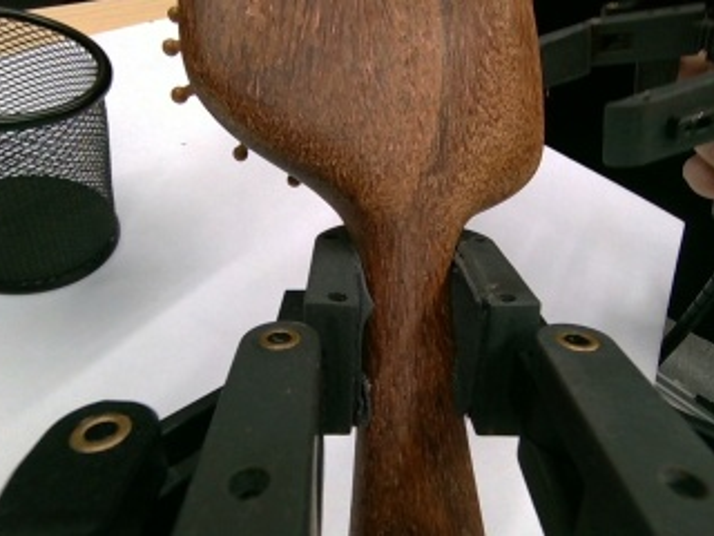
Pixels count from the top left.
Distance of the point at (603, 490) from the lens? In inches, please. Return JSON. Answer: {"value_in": 2.0}
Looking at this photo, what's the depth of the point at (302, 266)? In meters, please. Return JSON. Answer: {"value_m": 0.296}
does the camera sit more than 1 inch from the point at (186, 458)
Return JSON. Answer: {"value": true}
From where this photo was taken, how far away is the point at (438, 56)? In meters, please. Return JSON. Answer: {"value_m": 0.088}
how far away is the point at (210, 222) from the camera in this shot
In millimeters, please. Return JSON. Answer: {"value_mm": 301}
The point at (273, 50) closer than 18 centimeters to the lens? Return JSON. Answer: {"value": true}
